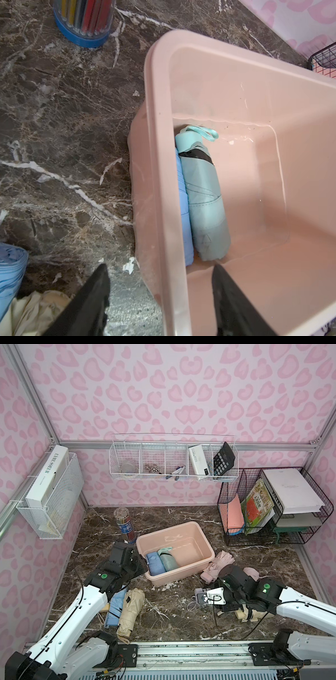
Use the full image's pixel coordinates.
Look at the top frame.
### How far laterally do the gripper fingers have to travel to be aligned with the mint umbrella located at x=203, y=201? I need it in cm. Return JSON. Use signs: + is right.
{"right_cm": 5.3}

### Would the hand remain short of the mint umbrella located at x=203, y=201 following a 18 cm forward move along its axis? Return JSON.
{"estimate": false}

